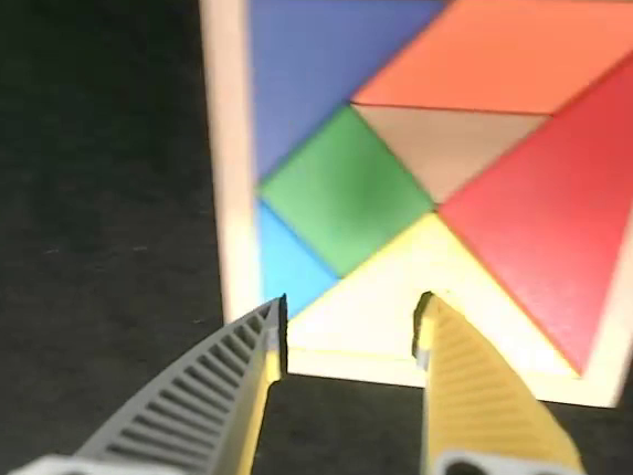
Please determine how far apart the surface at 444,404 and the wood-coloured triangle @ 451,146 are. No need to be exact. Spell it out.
three inches
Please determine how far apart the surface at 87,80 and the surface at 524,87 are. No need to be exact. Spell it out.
five inches
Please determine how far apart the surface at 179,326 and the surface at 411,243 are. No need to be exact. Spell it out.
three inches
